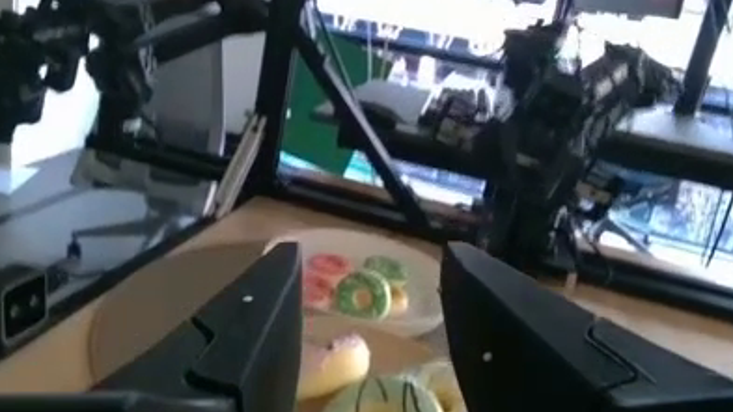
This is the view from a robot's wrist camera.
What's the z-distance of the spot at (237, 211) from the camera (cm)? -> 75.9
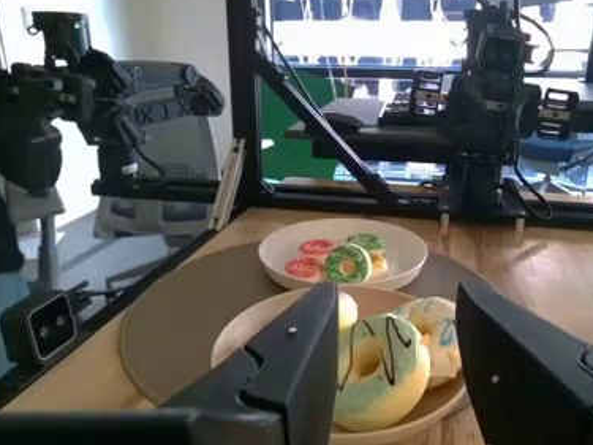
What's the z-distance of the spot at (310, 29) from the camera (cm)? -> 336.4
